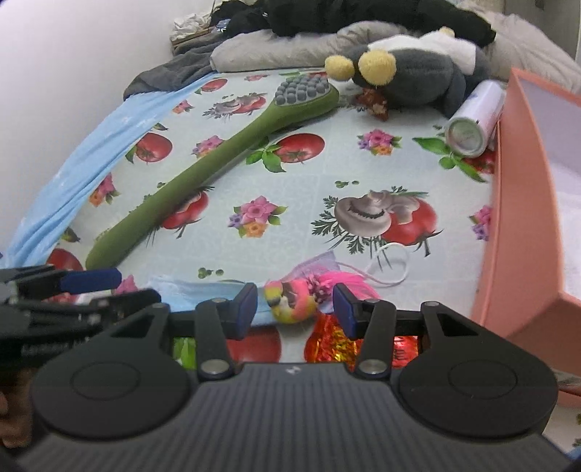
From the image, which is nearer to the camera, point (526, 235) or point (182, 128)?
point (526, 235)

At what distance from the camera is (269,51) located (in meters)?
0.574

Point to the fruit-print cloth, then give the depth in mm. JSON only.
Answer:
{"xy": [291, 171], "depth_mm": 323}

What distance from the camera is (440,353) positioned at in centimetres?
6.1

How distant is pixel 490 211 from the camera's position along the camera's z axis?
0.234 meters

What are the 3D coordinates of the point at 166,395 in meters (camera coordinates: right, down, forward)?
(-0.029, 0.039, 0.047)

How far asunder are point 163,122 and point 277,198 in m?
0.310

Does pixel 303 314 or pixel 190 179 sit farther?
pixel 190 179

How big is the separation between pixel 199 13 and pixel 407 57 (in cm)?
185.7

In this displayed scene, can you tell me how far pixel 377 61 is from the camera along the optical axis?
0.287 metres

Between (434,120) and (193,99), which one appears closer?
(434,120)

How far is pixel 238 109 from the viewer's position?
0.463 metres

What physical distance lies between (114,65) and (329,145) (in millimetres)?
1548

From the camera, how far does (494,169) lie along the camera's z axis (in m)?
0.265

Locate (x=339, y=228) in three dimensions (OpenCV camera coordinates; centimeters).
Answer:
(4.3, 0.2, 25.8)

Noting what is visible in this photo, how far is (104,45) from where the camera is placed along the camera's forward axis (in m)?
0.958

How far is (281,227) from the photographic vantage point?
27.0cm

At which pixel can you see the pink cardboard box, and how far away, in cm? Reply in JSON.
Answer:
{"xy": [508, 203], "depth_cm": 17.1}

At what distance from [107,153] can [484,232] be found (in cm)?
66.9
